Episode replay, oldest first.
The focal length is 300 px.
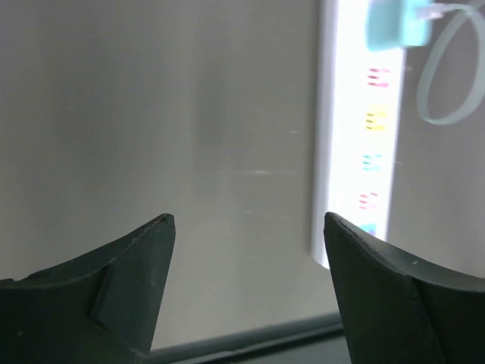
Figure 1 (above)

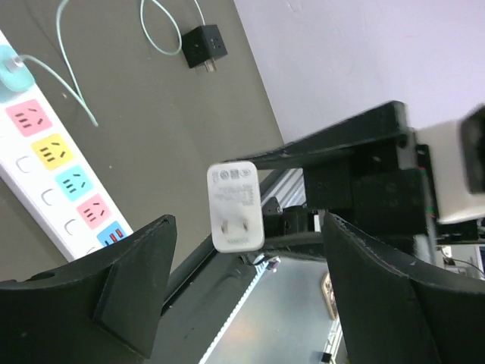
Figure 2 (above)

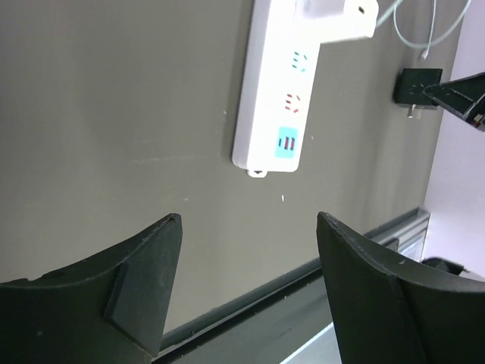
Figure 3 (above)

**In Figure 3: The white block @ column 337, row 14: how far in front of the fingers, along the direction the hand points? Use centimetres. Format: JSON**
{"answer_cm": 18.6}

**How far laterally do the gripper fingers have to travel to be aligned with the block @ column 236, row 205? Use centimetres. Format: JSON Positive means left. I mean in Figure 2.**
{"left_cm": 0.7}

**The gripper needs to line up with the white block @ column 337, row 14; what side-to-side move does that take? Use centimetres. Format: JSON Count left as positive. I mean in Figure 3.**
{"left_cm": -7.4}

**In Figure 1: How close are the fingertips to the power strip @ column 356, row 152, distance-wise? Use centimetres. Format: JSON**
{"answer_cm": 18.7}

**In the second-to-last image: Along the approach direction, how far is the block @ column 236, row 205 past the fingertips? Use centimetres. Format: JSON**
{"answer_cm": 2.5}

